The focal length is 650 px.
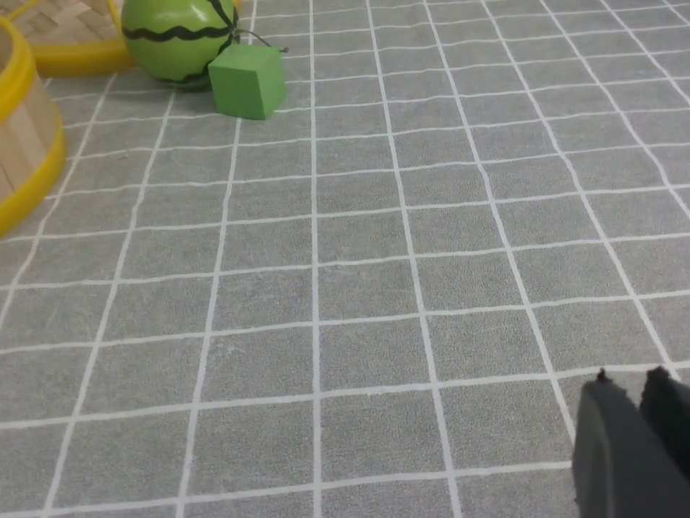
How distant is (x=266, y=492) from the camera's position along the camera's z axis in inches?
8.88

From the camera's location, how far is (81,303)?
31.0cm

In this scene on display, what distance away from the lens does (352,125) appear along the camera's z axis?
1.364 ft

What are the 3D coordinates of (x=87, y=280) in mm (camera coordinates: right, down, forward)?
(-124, 10, 321)

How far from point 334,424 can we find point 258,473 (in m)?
0.033

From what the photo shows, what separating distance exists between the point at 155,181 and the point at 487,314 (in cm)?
20.8

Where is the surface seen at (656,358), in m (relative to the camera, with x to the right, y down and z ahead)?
(0.128, 0.041, 0.264)

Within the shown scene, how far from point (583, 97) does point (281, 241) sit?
228mm

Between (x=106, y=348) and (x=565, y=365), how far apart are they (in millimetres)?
194

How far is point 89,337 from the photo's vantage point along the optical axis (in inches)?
11.49

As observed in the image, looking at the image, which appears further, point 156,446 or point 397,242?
point 397,242

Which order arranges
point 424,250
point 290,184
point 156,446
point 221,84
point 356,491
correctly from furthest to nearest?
point 221,84
point 290,184
point 424,250
point 156,446
point 356,491

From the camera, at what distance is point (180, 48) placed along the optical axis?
1.371 feet

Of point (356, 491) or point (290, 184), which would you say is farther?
point (290, 184)

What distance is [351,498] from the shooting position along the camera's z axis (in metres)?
0.221

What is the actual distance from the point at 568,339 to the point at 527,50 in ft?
0.911

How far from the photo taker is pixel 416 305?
0.294 meters

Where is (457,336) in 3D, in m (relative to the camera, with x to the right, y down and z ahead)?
(0.048, 0.033, 0.279)

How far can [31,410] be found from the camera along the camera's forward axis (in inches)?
10.39

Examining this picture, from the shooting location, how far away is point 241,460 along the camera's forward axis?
0.237 meters

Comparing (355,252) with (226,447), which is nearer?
(226,447)

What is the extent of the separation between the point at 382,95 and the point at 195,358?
24.1cm

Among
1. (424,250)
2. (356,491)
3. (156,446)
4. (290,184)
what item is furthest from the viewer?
(290,184)
